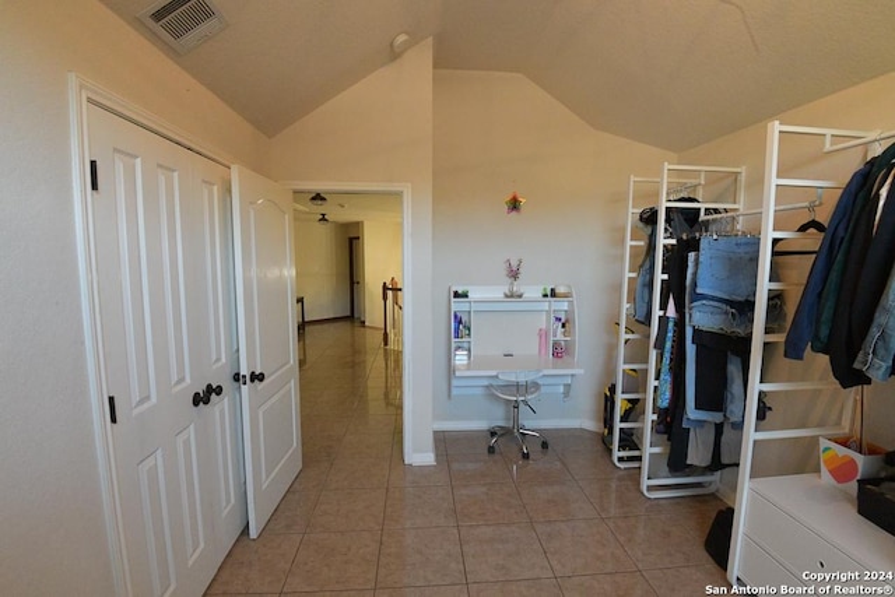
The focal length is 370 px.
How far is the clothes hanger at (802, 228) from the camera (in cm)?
172.0
